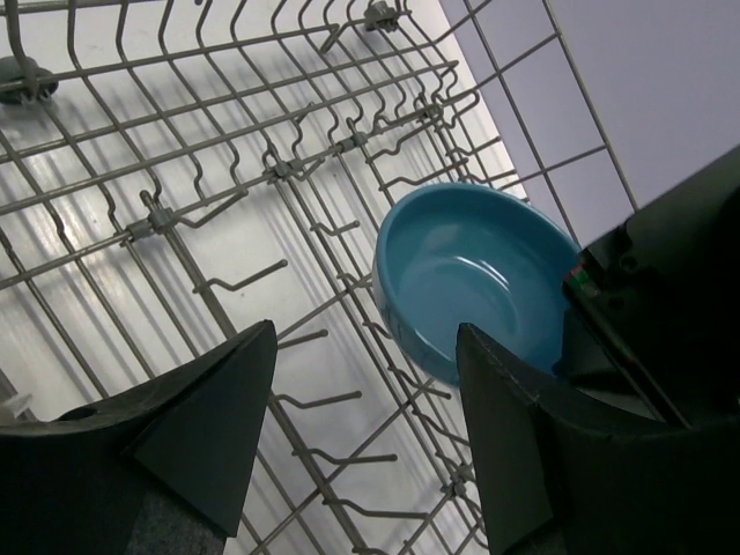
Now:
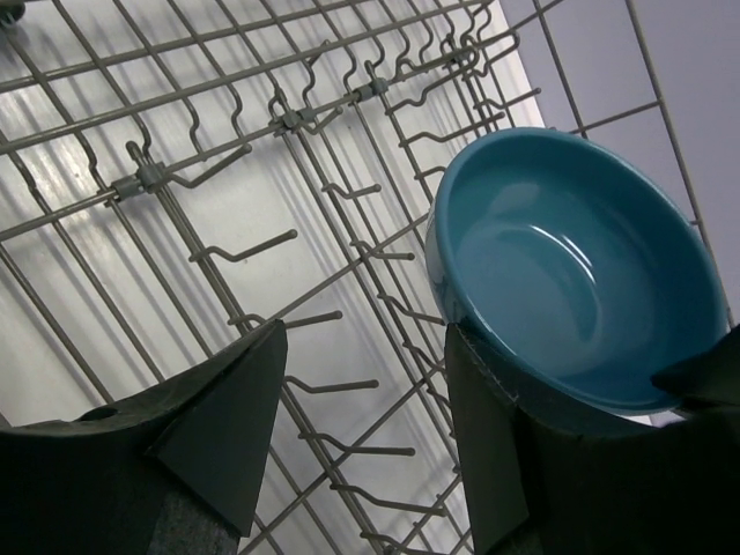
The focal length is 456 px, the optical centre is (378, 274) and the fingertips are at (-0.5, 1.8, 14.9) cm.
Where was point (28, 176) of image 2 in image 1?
[58, 221]
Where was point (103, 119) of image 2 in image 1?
[121, 173]
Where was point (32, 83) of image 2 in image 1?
[62, 145]
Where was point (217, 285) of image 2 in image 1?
[218, 314]
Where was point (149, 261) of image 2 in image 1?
[158, 294]
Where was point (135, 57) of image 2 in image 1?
[149, 121]
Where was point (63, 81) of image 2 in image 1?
[86, 143]
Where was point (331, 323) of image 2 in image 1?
[318, 343]
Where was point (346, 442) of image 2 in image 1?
[336, 455]
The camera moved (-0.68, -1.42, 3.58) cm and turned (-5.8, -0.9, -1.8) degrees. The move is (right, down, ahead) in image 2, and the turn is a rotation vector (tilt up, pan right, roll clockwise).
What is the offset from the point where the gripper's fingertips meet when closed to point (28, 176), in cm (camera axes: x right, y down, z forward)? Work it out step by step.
Match in image 1: (58, 221)
Lens distortion: small
Without the rotation = (58, 221) rotated by (5.8, 0.9, 1.8) degrees = (65, 164)
Parallax in x = 65 - 28 = 37 px
Pixels from centre = 65 - 378 = -313 px
Depth = (focal length * move right - pixels from centre * move ahead) / parallax = (456 * (-0.68) - (-313) * 3.58) / 37 = (-310.08 - (-1120.54)) / 37 = 810.46 / 37 = 21.9 cm
Right of the camera: about -17.1 cm
Down from the camera: about -4.8 cm
Offset = (right, down, depth) - fingertips = (-17.1, -4.8, 21.9) - (-0.5, 1.8, 14.9) = (-16.6, -6.6, 7.0) cm
Would closing now pinch that exact spot? no
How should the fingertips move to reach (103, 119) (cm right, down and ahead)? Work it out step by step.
Match in image 1: (121, 173)
Lens distortion: small
Without the rotation = (121, 173) rotated by (5.8, 0.9, 1.8) degrees = (127, 116)
Parallax in x = 127 - 103 = 24 px
Pixels from centre = 127 - 378 = -251 px
Depth = (focal length * move right - pixels from centre * move ahead) / parallax = (456 * (-0.68) - (-251) * 3.58) / 24 = (-310.08 - (-898.58)) / 24 = 588.5 / 24 = 24.5 cm
Right of the camera: about -15.0 cm
Down from the camera: about -8.5 cm
Offset = (right, down, depth) - fingertips = (-15.0, -8.5, 24.5) - (-0.5, 1.8, 14.9) = (-14.5, -10.3, 9.6) cm
Would closing now pinch that exact spot? no
